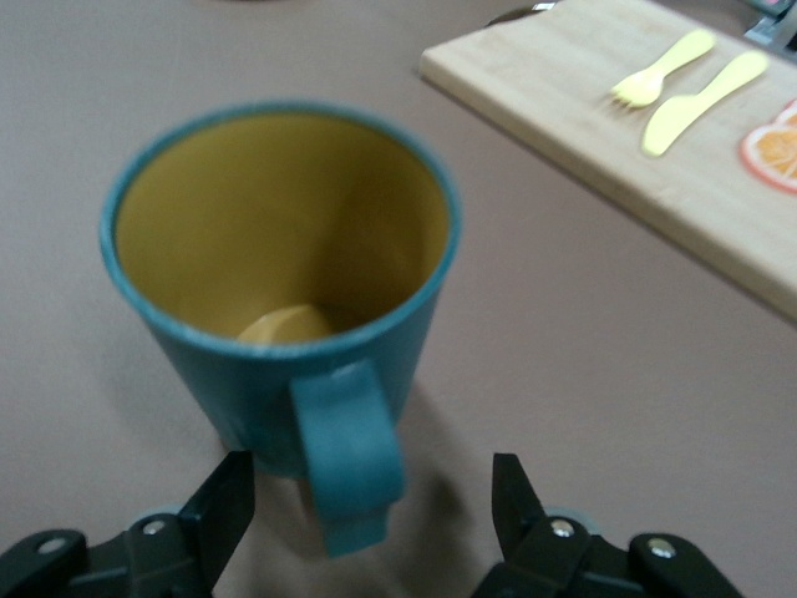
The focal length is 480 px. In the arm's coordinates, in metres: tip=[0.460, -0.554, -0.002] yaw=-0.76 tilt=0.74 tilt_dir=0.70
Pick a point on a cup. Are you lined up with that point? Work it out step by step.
Cup: pixel (278, 237)
Going straight down, the gripper lands at: (372, 487)
Error right in the image ≈ -0.036 m
Error up in the image ≈ 0.070 m
Image right, in the arm's axes = (cos(yaw), sin(yaw)) = (cos(-0.76), sin(-0.76)) = (0.725, -0.689)
Image up, in the arm's axes = (-sin(yaw), cos(yaw)) = (0.689, 0.725)
Move = error right × image right + error up × image up = -0.036 × (0.725, -0.689) + 0.070 × (0.689, 0.725) = (0.022, 0.076) m
Target = tip + move = (0.460, -0.554) + (0.022, 0.076) = (0.482, -0.478) m
Distance to move = √(0.022² + 0.076²) = 0.079 m
Lined up (within 0.02 m)? 0.079 ≥ 0.02, so no
